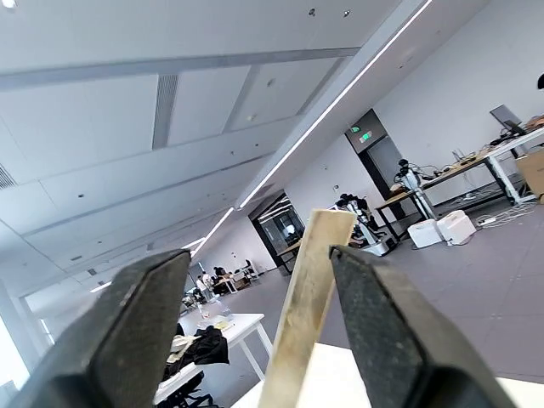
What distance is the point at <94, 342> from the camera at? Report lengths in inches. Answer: 1.9 in
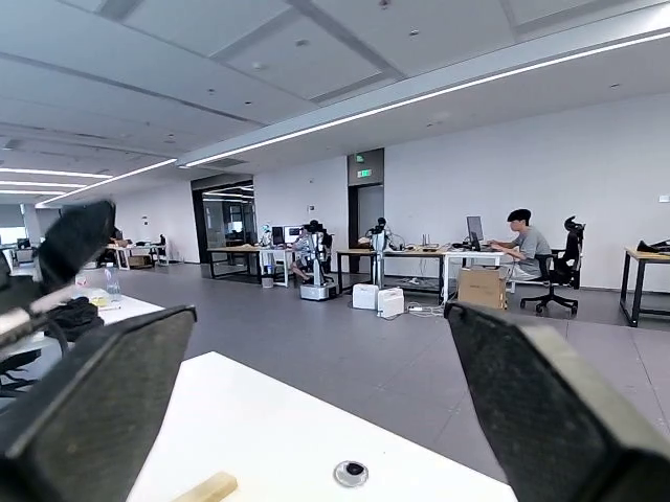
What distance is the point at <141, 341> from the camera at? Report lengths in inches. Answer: 2.9 in
